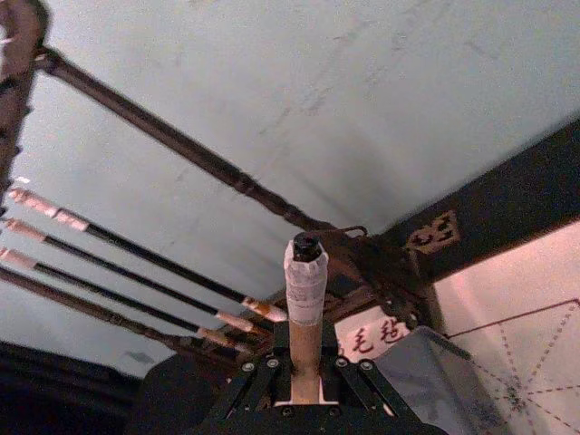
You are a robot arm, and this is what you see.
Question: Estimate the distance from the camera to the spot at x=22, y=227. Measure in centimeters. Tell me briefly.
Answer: About 26.4 cm from the camera.

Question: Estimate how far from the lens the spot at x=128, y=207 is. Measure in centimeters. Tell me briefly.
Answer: 43.4 cm, roughly.

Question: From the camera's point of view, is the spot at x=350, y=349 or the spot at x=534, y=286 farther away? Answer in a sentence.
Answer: The spot at x=350, y=349 is farther.

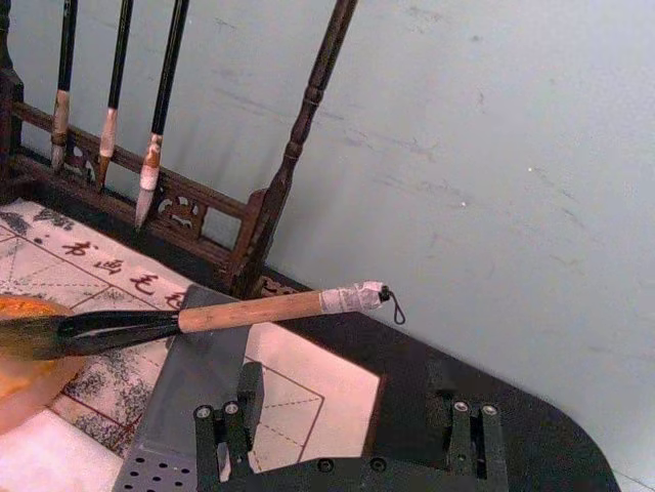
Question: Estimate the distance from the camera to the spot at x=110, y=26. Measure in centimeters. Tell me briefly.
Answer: About 41.9 cm from the camera.

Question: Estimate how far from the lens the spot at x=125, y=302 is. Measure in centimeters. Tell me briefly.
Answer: 33.1 cm, roughly.

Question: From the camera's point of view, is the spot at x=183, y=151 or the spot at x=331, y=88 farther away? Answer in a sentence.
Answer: The spot at x=183, y=151 is farther.

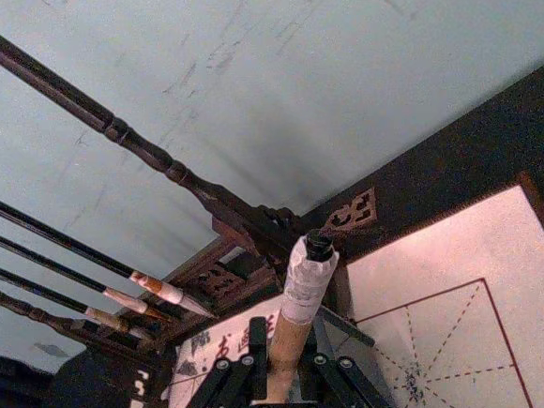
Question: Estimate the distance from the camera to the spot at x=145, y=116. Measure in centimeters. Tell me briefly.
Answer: About 33.1 cm from the camera.

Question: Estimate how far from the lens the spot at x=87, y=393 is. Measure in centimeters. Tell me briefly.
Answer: 60.7 cm, roughly.

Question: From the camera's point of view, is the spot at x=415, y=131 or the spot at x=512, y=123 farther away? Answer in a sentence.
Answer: The spot at x=415, y=131 is farther.

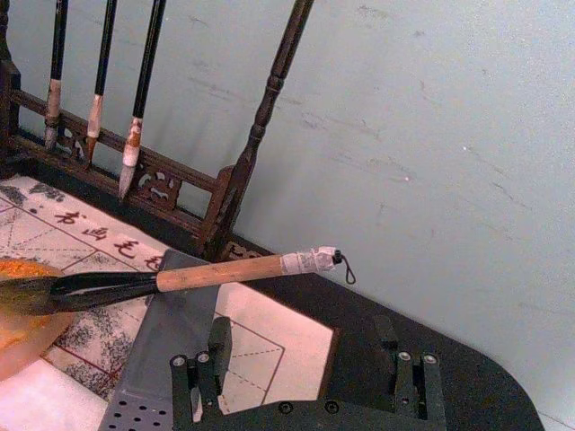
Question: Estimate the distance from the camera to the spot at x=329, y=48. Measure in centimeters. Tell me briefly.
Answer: About 35.9 cm from the camera.

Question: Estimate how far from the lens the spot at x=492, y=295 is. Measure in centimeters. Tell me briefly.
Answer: 40.4 cm, roughly.

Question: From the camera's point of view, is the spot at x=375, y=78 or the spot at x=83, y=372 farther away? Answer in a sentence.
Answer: The spot at x=375, y=78 is farther.

